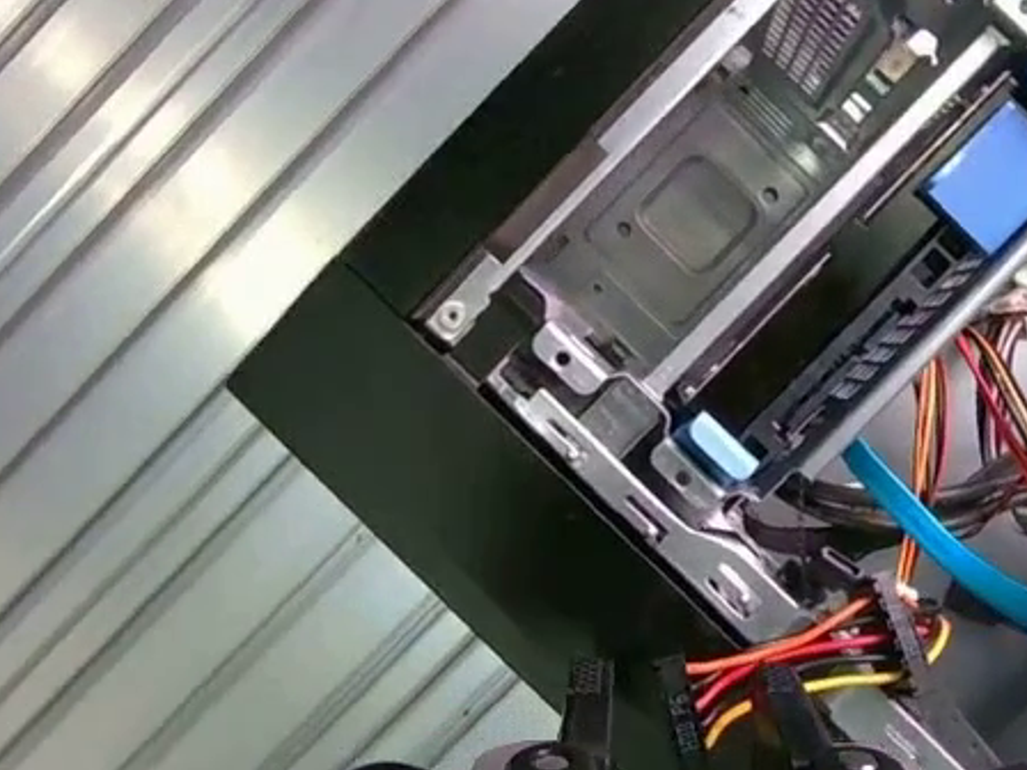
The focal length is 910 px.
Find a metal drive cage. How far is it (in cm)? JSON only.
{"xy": [688, 225], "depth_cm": 34.7}
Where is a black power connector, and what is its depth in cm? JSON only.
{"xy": [677, 711], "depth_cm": 16.3}
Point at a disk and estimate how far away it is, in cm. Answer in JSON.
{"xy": [883, 335], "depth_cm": 19.8}
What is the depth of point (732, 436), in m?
0.197
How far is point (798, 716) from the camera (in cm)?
12.3
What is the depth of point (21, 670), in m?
0.364
